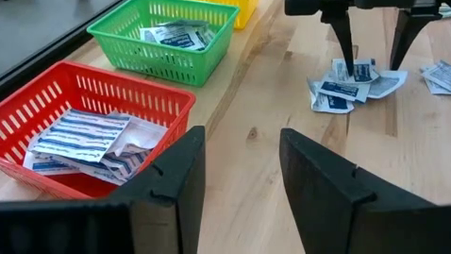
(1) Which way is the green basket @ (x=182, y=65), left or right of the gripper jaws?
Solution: Left
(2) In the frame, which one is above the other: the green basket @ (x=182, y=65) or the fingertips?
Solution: The green basket @ (x=182, y=65)
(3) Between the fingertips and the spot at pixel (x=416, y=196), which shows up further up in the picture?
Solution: The fingertips
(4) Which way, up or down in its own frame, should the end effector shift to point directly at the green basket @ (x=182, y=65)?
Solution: Down
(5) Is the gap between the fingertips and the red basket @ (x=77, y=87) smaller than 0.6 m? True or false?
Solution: True
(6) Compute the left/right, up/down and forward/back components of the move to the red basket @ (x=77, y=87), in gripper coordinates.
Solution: Left 0.150 m, down 0.049 m, forward 0.188 m
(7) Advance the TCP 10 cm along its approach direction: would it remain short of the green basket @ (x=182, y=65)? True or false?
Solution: True
